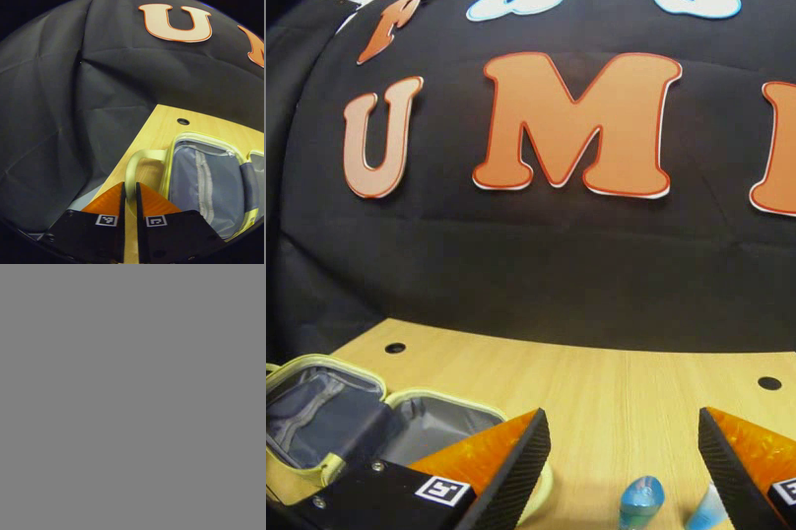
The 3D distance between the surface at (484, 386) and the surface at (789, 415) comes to 54.8 cm.
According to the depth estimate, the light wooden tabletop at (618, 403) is 46.8 cm from the camera.
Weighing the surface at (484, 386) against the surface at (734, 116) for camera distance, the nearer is the surface at (734, 116).
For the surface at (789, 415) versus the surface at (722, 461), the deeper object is the surface at (789, 415).
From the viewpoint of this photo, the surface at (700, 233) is 48.3 cm away.
